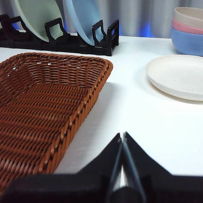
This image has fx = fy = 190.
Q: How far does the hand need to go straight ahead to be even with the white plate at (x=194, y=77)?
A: 32.6 centimeters along the approach axis.
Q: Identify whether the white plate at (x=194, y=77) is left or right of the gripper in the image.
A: Right!
